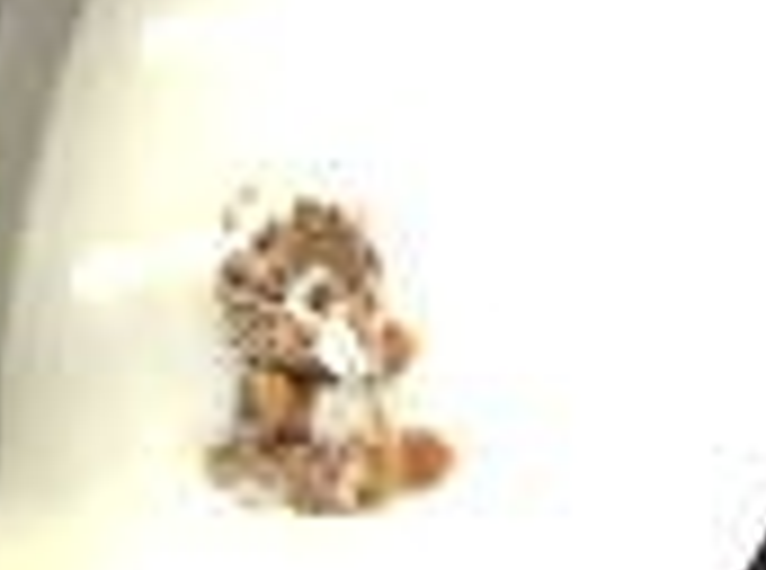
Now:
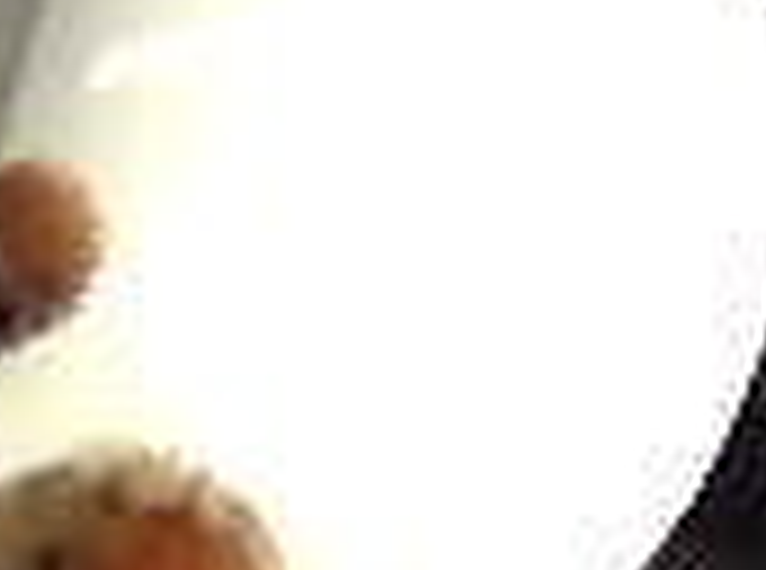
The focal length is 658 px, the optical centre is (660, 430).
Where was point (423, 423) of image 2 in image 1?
[478, 535]
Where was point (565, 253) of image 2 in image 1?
[627, 359]
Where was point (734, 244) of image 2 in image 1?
out of view
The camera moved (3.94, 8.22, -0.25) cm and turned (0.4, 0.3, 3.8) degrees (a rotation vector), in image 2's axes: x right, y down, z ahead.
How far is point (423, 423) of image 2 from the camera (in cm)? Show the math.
In image 1: (478, 535)
Lens distortion: too large to triangulate
Estimated depth: about 41.2 cm
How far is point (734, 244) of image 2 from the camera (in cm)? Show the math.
In image 1: out of view, so can't triangulate
Estimated depth: about 55.1 cm
